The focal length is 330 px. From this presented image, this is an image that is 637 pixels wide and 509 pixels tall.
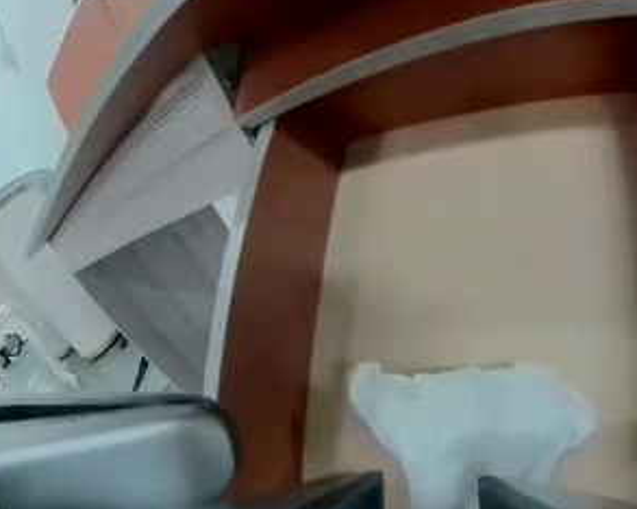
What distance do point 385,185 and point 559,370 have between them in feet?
0.437

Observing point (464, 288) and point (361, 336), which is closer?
point (464, 288)

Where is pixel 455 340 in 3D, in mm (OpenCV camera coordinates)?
(58, 37, 130)

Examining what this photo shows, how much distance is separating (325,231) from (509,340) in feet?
0.397

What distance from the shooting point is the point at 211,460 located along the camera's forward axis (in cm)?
6.8

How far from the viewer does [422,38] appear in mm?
109

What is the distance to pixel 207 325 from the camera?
849 mm

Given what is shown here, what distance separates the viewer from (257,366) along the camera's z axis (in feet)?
0.507

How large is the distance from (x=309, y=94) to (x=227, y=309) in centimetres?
10.4

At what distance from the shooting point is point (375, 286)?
167 mm

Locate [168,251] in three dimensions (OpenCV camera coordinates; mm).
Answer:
(-355, -14, 802)

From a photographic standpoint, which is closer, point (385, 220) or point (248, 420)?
point (248, 420)

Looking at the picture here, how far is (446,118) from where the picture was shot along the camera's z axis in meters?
0.176

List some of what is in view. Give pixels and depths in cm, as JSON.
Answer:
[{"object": "open drawer", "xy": [494, 225], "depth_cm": 13.6}]

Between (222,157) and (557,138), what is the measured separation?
184 millimetres

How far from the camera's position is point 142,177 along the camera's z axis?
10.53 inches

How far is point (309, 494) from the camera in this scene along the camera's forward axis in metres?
0.081

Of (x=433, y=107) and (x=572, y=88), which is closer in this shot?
(x=572, y=88)
